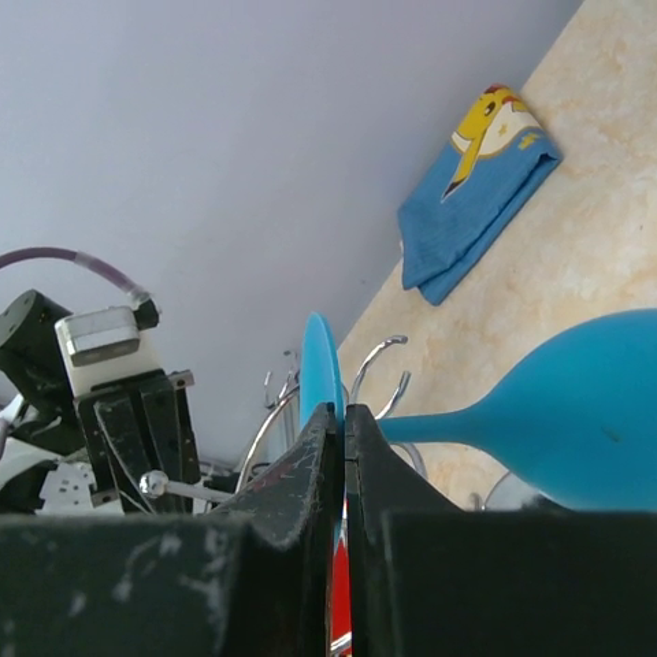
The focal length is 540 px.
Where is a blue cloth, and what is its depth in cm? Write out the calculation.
Location: (452, 219)
Edges: (402, 274), (531, 118)
Size in pixels = √((531 - 402)² + (274 - 118)²) = 202 px
Real size ≈ 23.6 cm
Depth = focal length · real size / size in pixels = 540 · 23.6 / 202 = 63.1 cm
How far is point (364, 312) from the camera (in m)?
0.844
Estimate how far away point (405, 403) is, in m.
0.660
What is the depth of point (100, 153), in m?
0.712
